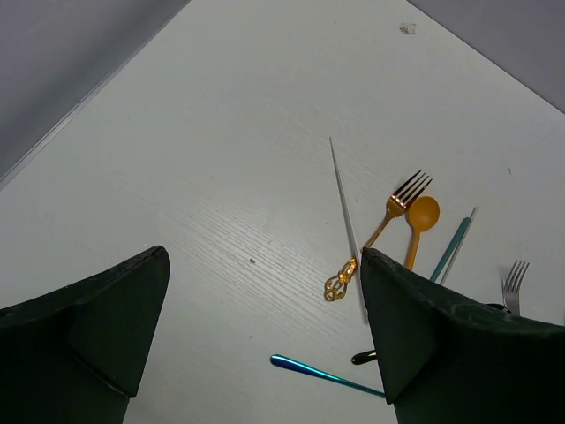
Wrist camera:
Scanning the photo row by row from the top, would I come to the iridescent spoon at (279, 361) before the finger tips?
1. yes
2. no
2
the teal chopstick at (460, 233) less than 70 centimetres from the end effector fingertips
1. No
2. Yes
2
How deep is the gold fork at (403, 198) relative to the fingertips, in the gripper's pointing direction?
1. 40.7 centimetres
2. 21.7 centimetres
2
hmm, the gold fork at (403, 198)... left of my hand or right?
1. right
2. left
1
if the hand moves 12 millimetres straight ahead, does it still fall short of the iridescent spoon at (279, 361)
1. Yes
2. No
1
